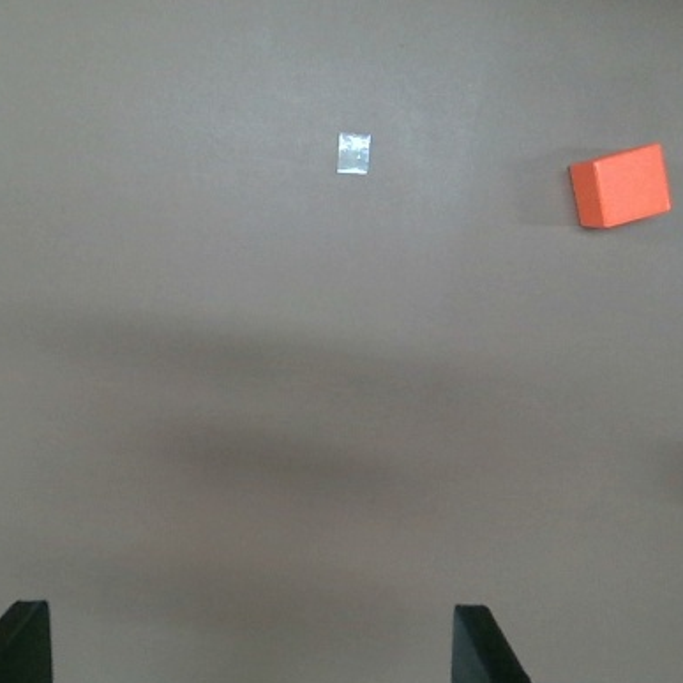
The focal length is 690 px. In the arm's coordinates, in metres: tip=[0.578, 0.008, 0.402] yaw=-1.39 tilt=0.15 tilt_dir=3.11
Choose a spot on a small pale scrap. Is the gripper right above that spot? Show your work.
Small pale scrap: at (352, 142)
Where the gripper would land: (299, 322)
Gap right in the image: about 0.043 m
Gap up in the image: about 0.142 m
Image right, in the arm's axes = (cos(yaw), sin(yaw)) = (cos(-1.39), sin(-1.39)) = (0.180, -0.984)
Image up, in the arm's axes = (-sin(yaw), cos(yaw)) = (0.984, 0.180)
Move = gap right * image right + gap up * image up = 0.043 * (0.180, -0.984) + 0.142 * (0.984, 0.180) = (0.147, -0.017) m
Goal = tip + move = (0.578, 0.008) + (0.147, -0.017) = (0.725, -0.009) m
Distance to move = sqrt(0.147^2 + (-0.017)^2) = 0.148 m
Lined up (within 0.02 m)? 0.148 >= 0.02, so no
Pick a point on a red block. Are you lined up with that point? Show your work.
Red block: at (618, 186)
Where the gripper would land: (299, 322)
Gap right in the image: about 0.233 m
Gap up in the image: about 0.105 m
Image right, in the arm's axes = (cos(yaw), sin(yaw)) = (cos(-1.39), sin(-1.39)) = (0.180, -0.984)
Image up, in the arm's axes = (-sin(yaw), cos(yaw)) = (0.984, 0.180)
Move = gap right * image right + gap up * image up = 0.233 * (0.180, -0.984) + 0.105 * (0.984, 0.180) = (0.145, -0.210) m
Goal = tip + move = (0.578, 0.008) + (0.145, -0.210) = (0.723, -0.202) m
Distance to move = sqrt(0.145^2 + (-0.210)^2) = 0.255 m
Lined up (within 0.02 m)? 0.255 >= 0.02, so no
